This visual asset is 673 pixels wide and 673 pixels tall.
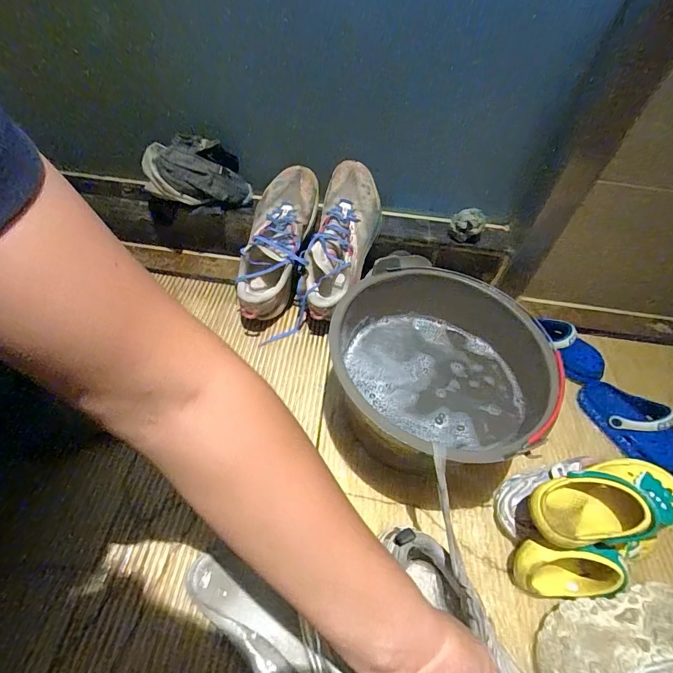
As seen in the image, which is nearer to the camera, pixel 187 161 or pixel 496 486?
pixel 496 486

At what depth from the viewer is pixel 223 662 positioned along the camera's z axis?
0.39 metres

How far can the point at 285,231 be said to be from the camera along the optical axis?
0.62 metres

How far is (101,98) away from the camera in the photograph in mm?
605

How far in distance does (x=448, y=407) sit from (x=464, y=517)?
15.2 centimetres

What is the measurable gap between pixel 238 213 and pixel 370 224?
247 mm

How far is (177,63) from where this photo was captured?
55.2 centimetres

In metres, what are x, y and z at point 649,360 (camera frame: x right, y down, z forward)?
(0.551, 0.043, 0.661)

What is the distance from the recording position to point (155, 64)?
0.56m

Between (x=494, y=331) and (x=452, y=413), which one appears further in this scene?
(x=494, y=331)

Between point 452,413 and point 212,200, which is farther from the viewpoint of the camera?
point 212,200

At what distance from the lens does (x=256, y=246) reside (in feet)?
1.97

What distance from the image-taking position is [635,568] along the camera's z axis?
46.8 centimetres

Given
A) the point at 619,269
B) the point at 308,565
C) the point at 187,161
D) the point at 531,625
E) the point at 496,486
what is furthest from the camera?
the point at 619,269

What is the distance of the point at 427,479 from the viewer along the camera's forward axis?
1.622 feet

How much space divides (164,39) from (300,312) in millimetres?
439

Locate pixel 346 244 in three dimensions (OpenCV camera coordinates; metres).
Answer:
(0.016, -0.153, 0.621)

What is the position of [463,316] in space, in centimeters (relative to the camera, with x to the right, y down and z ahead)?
(18.9, -3.0, 55.6)

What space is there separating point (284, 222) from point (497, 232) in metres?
0.41

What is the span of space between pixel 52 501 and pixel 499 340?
23.75 inches

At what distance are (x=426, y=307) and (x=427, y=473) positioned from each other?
24.0 centimetres

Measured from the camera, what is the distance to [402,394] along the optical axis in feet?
1.61

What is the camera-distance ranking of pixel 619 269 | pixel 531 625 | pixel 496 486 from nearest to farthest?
1. pixel 531 625
2. pixel 496 486
3. pixel 619 269
